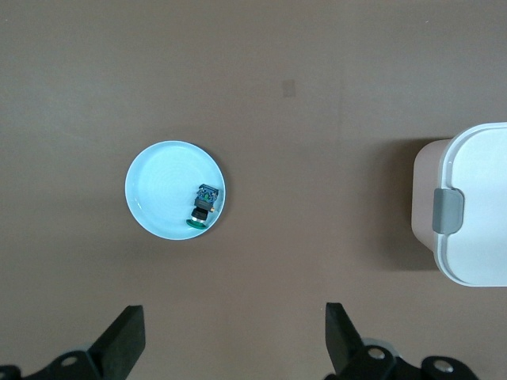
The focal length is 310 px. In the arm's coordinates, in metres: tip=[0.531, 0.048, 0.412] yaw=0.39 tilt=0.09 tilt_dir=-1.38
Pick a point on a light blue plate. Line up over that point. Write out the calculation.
Light blue plate: pixel (168, 172)
Going straight down, the gripper lands at: (254, 187)
Error right in the picture ~ -0.159 m
Error up in the picture ~ 0.033 m
Picture right, in the arm's axes = (cos(yaw), sin(yaw)) = (cos(0.39), sin(0.39)) = (0.925, 0.380)
Picture up, in the arm's axes = (-sin(yaw), cos(yaw)) = (-0.380, 0.925)
Move = error right * picture right + error up * picture up = -0.159 * (0.925, 0.380) + 0.033 * (-0.380, 0.925) = (-0.160, -0.030) m
Target = tip + move = (0.531, 0.048) + (-0.160, -0.030) = (0.371, 0.018) m
Length of the move = sqrt((-0.160)**2 + (-0.030)**2) = 0.163 m
Lined up already (within 0.02 m)? 0.163 >= 0.02, so no
